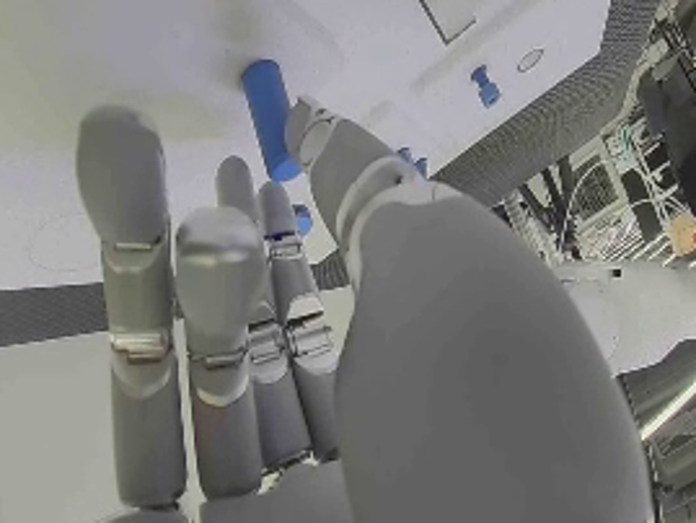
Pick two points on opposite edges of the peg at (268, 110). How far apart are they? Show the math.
True size ≈ 4.7 cm
Edge pixels: (256, 60), (286, 181)
Size in the image = √((286 - 256)² + (181 - 60)²) = 125 px
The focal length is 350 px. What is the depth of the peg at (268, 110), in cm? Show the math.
Depth = focal length · true size / size in the image = 350 · 4.7 / 125 = 13.2 cm
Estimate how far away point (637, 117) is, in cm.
216.2
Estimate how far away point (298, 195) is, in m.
0.26
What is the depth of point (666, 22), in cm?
137.4
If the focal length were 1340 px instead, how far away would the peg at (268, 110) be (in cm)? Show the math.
Depth = focal length · true size / size in the image = 1340 · 4.7 / 125 = 50.4 cm
